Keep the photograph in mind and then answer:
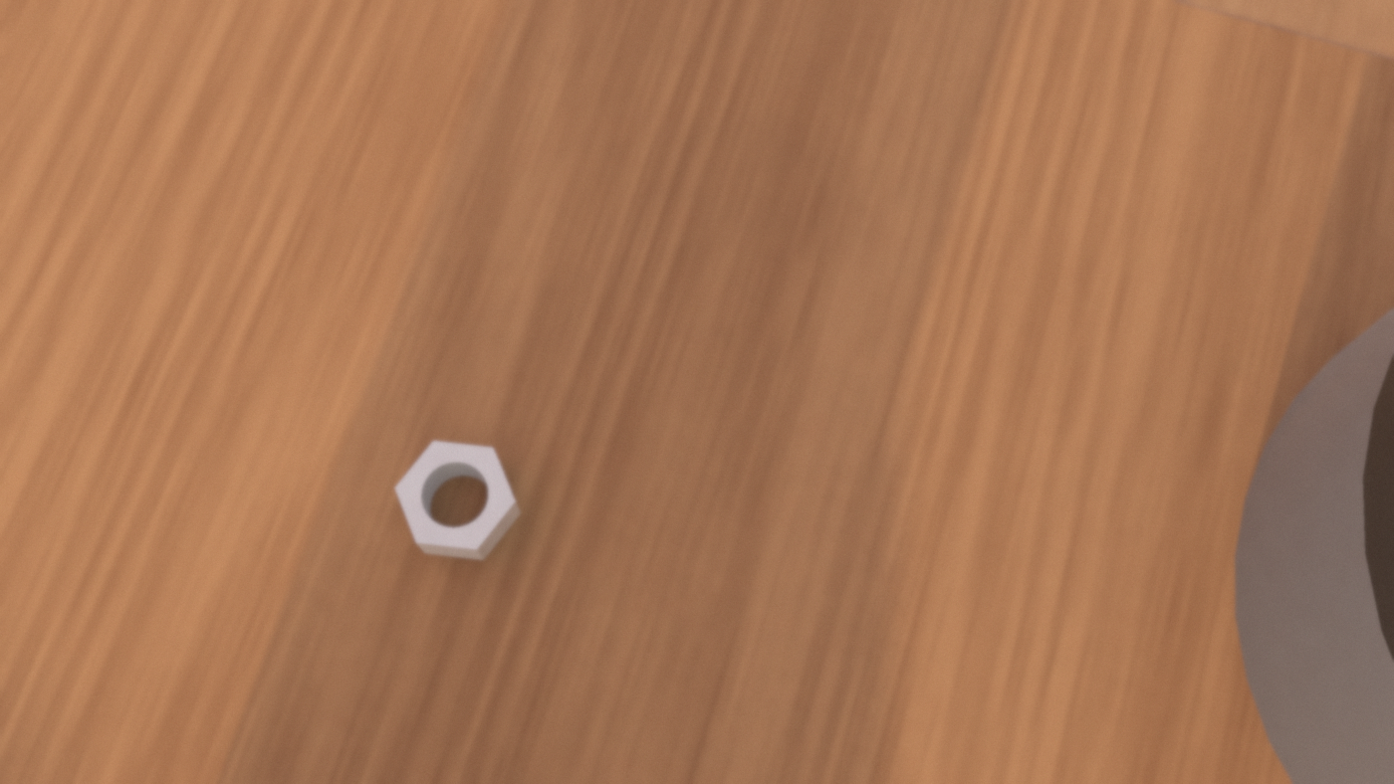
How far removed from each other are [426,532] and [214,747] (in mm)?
36

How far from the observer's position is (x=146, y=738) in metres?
0.19

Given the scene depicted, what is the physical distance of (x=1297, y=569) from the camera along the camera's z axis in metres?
0.18

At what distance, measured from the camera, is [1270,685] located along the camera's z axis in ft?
0.61

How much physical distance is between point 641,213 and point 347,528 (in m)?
0.06

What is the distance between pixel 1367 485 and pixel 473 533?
100 millimetres

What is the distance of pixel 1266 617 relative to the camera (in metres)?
0.19

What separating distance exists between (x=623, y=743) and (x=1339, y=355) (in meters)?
0.10

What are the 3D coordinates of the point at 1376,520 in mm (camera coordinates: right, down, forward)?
(67, 13, 156)

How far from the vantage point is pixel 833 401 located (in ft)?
0.67

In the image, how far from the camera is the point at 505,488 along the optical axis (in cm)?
19.4

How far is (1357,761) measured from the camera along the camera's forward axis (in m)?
0.17

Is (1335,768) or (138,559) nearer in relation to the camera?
(1335,768)

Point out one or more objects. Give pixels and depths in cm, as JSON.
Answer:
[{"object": "nut", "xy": [438, 472], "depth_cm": 19.6}]

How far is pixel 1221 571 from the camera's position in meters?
0.20

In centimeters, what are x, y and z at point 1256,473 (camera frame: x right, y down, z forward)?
(7.1, 1.0, 20.1)

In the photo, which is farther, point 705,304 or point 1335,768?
point 705,304
